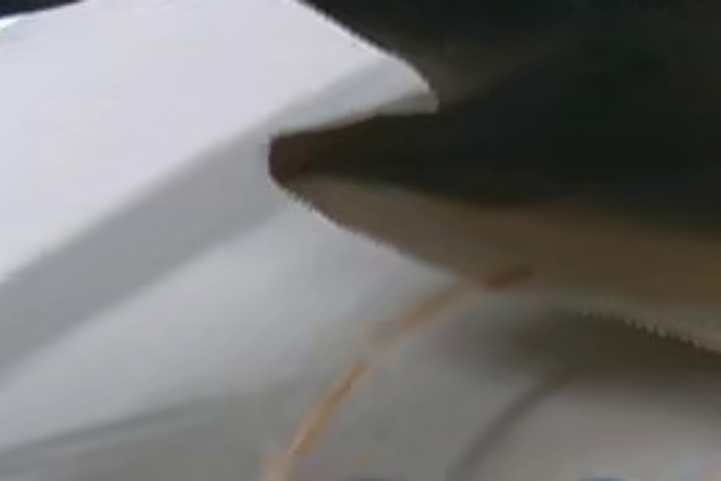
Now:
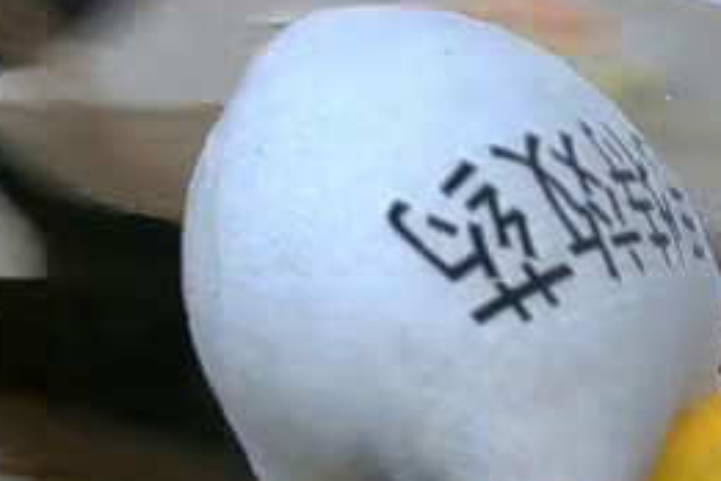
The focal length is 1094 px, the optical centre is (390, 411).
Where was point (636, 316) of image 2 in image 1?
out of view
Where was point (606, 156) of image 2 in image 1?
out of view
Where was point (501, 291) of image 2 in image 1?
out of view
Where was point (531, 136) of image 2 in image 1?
out of view
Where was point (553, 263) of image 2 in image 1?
out of view
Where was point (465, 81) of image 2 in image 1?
out of view
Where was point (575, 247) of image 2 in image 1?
out of view
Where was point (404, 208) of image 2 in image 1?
out of view
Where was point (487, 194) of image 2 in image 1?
out of view
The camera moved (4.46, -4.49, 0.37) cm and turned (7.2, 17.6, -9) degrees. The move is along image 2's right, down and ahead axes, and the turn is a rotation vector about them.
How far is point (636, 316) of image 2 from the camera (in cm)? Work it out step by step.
Same point in image 1: out of view, so can't triangulate
Depth ≈ 8.5 cm
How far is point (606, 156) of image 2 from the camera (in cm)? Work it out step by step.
Same point in image 1: out of view, so can't triangulate
Depth ≈ 9.2 cm
